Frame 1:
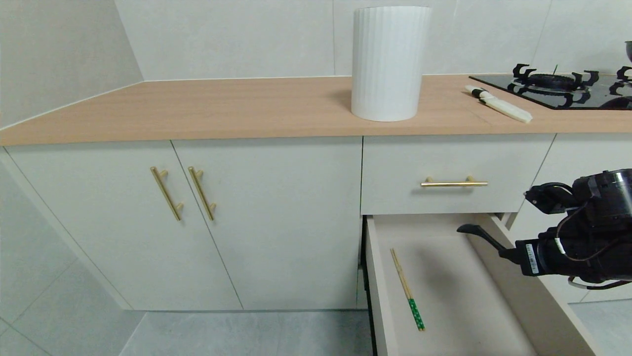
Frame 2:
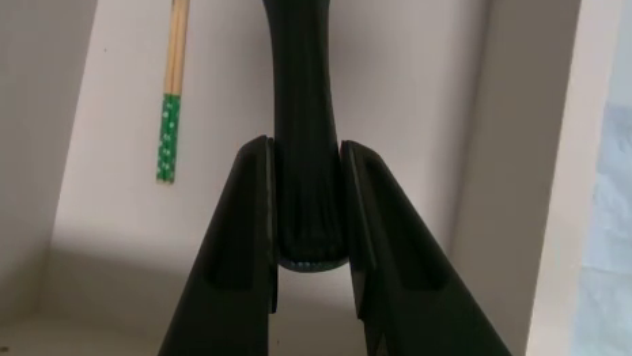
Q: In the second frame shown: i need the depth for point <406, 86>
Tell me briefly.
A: I'd estimate 36.8 centimetres.
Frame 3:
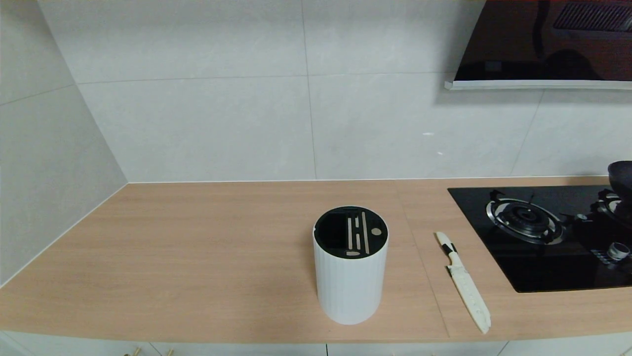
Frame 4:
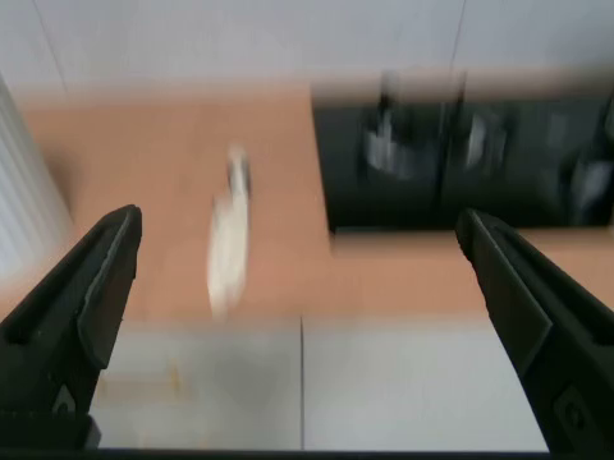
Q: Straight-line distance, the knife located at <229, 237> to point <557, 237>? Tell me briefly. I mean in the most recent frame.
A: Close to 36.3 centimetres.
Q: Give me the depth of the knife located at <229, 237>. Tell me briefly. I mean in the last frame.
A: Approximately 46.0 centimetres.
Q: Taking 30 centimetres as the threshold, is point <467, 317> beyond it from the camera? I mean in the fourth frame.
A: Yes
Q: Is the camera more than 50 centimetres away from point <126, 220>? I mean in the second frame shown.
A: No
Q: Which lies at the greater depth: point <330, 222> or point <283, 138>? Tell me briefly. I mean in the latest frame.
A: My answer is point <283, 138>.
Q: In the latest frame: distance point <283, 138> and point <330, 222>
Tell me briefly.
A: That's roughly 20.4 centimetres.
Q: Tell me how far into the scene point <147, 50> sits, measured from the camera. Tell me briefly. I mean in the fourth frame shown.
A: Roughly 82.3 centimetres from the viewpoint.
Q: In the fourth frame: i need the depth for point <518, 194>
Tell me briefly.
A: It's 54.0 centimetres away.
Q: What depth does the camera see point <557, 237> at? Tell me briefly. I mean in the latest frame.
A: Somewhere near 48.3 centimetres.
